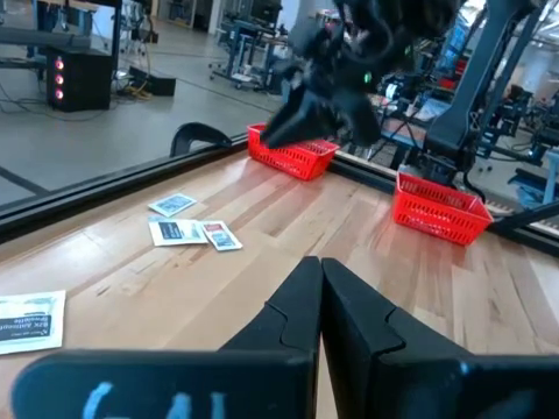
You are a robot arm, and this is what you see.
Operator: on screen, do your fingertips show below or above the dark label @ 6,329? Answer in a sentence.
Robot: In the picture, the fingertips are above the dark label @ 6,329.
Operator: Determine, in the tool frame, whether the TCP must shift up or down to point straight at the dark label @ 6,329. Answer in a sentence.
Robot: Move the gripper down.
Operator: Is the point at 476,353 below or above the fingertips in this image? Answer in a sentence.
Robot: The point at 476,353 appears below the fingertips in the image.
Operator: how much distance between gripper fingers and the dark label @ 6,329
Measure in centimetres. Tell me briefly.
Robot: My estimate: 25.4 cm.
